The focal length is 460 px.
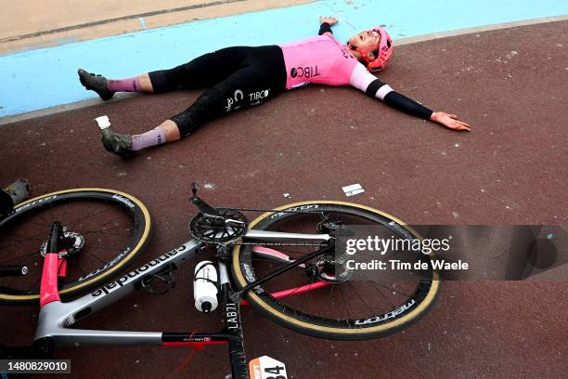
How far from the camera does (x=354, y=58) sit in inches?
194

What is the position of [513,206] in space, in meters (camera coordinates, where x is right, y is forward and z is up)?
(1.75, 3.51, -0.13)

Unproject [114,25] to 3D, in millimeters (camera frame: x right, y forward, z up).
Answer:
(-2287, 6223, 2212)

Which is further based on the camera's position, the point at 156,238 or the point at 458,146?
the point at 458,146

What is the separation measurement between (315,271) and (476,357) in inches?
38.9

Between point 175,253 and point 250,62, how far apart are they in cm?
250

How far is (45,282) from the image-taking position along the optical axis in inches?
98.7

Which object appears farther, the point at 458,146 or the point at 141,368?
the point at 458,146

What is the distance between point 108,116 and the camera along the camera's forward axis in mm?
4512

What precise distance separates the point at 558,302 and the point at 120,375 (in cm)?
257

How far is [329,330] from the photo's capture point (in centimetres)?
232

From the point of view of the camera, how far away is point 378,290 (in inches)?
112

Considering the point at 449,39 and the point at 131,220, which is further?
the point at 449,39

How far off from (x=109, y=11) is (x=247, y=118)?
3531 millimetres

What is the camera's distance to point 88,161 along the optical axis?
13.0 ft

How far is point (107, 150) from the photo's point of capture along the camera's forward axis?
12.3ft

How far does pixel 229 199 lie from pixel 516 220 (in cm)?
214

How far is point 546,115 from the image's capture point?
4508 mm

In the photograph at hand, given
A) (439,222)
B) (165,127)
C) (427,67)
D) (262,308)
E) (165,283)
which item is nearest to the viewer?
(262,308)

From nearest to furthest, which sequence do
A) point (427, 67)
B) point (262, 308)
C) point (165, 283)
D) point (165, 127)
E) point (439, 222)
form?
1. point (262, 308)
2. point (165, 283)
3. point (439, 222)
4. point (165, 127)
5. point (427, 67)

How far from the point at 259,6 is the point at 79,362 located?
557 cm

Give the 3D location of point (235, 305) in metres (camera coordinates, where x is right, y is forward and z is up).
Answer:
(-0.25, 2.35, -0.59)

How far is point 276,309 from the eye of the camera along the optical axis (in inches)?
94.7
